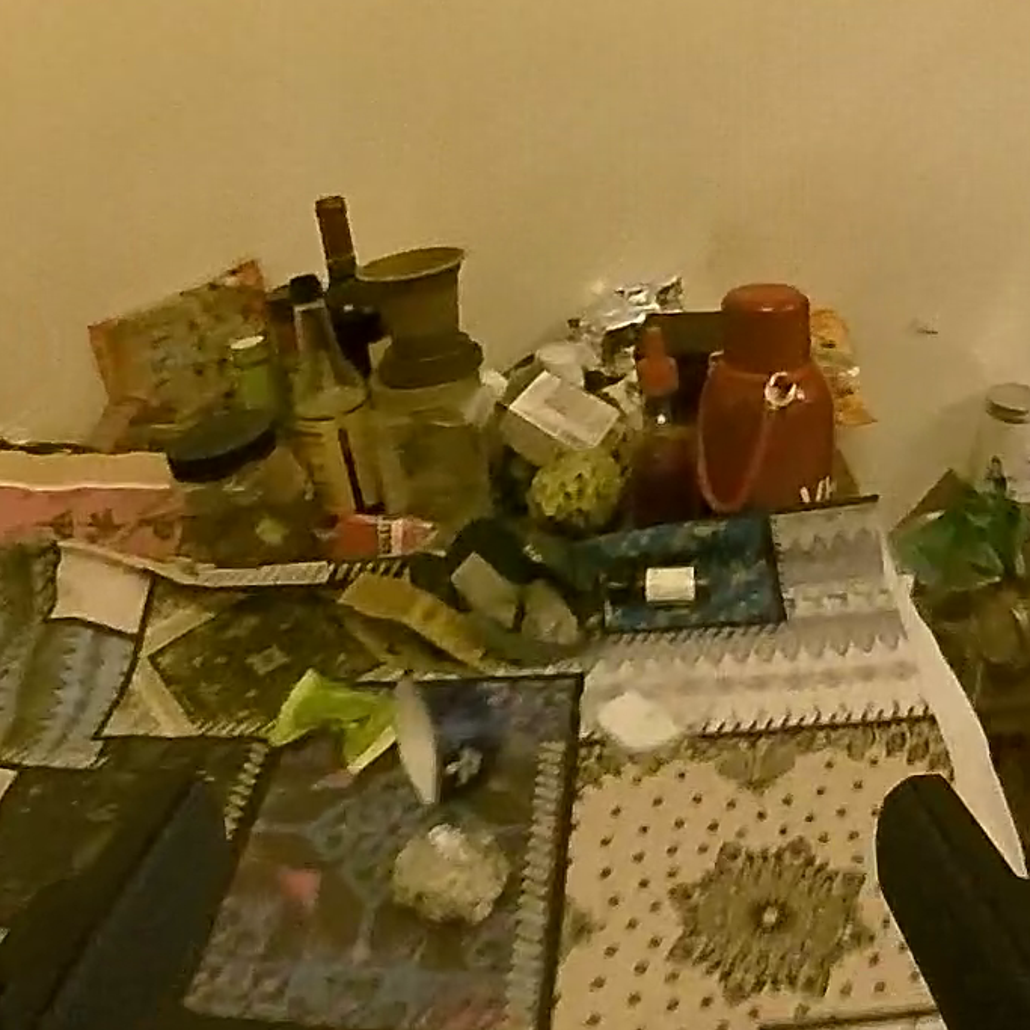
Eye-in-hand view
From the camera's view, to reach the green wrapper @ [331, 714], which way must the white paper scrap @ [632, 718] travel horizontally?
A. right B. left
B
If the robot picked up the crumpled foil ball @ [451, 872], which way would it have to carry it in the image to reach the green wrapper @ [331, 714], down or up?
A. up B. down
A
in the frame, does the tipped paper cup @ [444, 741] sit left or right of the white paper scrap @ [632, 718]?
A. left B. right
A
